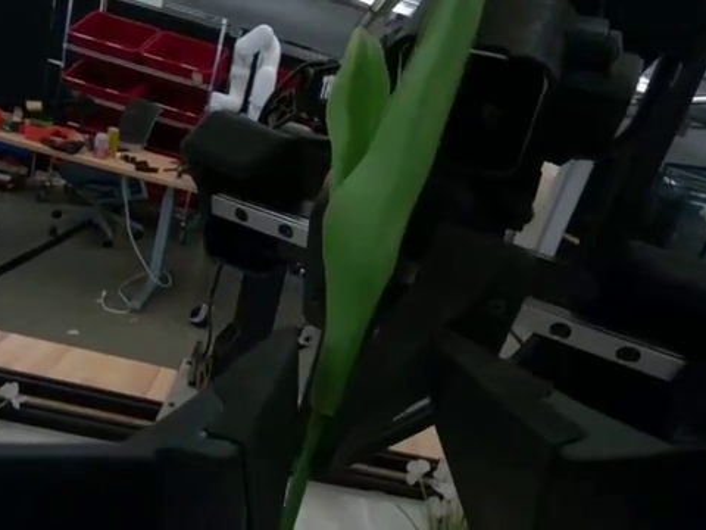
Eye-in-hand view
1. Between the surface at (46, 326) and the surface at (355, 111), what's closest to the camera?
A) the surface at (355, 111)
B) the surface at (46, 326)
A
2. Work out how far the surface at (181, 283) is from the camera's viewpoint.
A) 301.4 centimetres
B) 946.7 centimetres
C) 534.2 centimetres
A
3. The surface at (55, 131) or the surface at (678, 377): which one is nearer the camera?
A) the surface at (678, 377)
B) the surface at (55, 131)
A
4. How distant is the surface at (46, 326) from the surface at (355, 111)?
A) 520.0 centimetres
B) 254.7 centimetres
B
